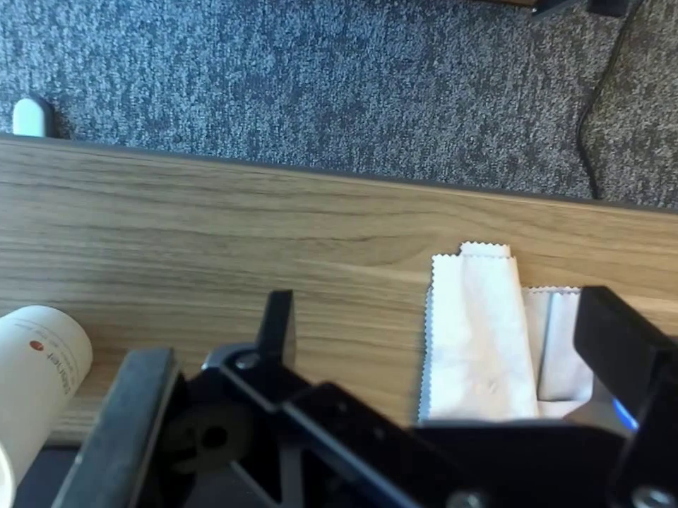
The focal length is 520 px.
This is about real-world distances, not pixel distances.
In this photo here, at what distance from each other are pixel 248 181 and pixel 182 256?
0.06 m

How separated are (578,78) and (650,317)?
83.6 cm

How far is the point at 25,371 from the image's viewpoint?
257 millimetres

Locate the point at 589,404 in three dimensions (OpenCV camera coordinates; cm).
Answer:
(15.8, 9.5, 32.5)

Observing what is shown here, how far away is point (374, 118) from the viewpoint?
1027 millimetres

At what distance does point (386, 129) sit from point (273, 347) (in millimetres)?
957

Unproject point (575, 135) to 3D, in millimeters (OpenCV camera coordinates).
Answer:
(473, -239, 1033)

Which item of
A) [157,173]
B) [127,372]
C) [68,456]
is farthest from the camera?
[68,456]

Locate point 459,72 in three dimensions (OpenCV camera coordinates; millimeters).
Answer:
(233, -352, 999)

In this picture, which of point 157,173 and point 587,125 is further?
point 587,125

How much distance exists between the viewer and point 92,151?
0.971 feet

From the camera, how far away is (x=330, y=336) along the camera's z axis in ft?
1.04

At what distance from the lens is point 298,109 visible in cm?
102.5

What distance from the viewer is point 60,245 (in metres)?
0.31

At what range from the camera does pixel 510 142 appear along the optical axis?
3.403 ft

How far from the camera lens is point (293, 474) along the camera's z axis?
96mm

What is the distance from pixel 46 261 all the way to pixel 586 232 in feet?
1.05

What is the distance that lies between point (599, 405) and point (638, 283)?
0.08m

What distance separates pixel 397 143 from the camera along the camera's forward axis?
1040 millimetres

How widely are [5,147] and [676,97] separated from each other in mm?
1143

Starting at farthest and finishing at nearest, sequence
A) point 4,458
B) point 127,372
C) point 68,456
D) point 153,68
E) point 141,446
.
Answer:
point 153,68, point 68,456, point 4,458, point 127,372, point 141,446

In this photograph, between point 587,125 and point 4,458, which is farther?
point 587,125

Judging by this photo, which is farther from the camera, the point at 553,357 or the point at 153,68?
the point at 153,68
